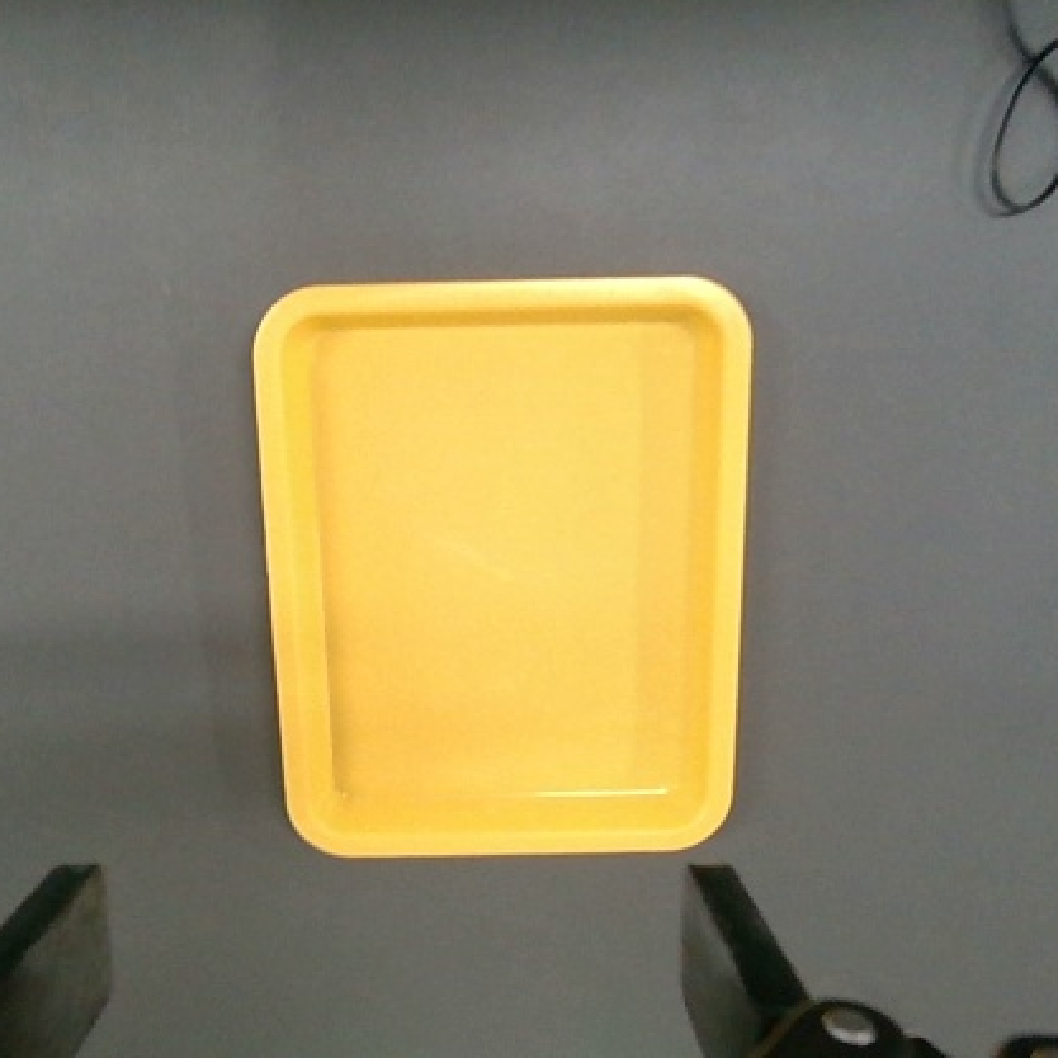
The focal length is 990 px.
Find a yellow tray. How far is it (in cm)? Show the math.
Position in the image: (503, 463)
Opposite edges: (500, 283), (513, 852)
Apparent size = √((513 - 500)² + (852 - 283)²) = 569 px
Real size ≈ 33.1 cm
Depth = focal length · real size / apparent size = 990 · 33.1 / 569 = 57.6 cm
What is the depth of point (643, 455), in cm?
55.9
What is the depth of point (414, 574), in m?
0.58
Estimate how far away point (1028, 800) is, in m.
0.60
